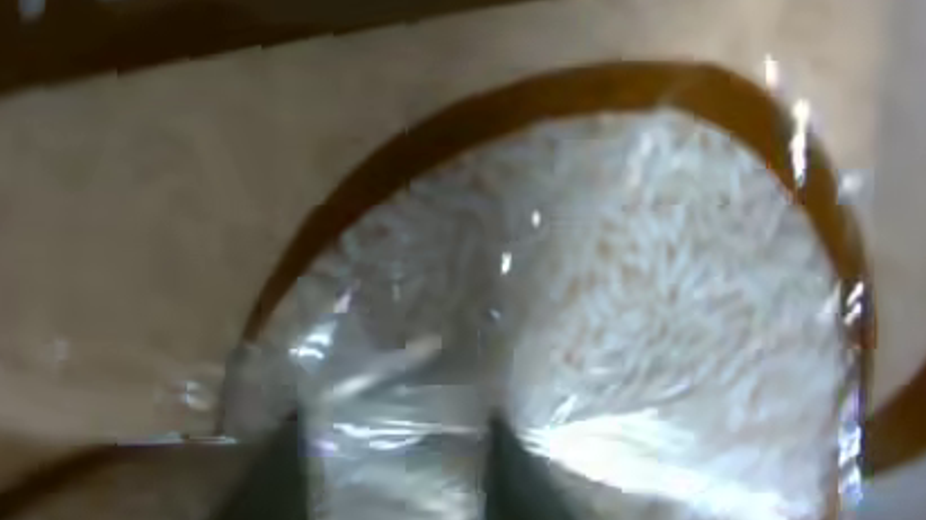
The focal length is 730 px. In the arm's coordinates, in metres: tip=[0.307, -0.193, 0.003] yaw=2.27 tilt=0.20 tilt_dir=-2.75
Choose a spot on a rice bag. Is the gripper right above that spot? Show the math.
Rice bag: pixel (359, 178)
Where the gripper would land: (392, 395)
Error right in the image ≈ -0.005 m
Error up in the image ≈ 0.032 m
Image right, in the arm's axes = (cos(yaw), sin(yaw)) = (cos(2.27), sin(2.27)) = (-0.644, 0.765)
Image up, in the arm's axes = (-sin(yaw), cos(yaw)) = (-0.765, -0.644)
Move = error right × image right + error up × image up = -0.005 × (-0.644, 0.765) + 0.032 × (-0.765, -0.644) = (-0.021, -0.024) m
Target = tip + move = (0.307, -0.193) + (-0.021, -0.024) = (0.286, -0.217) m
Length of the move = √((-0.021)² + (-0.024)²) = 0.032 m
Lined up (within 0.02 m)? 0.032 ≥ 0.02, so no
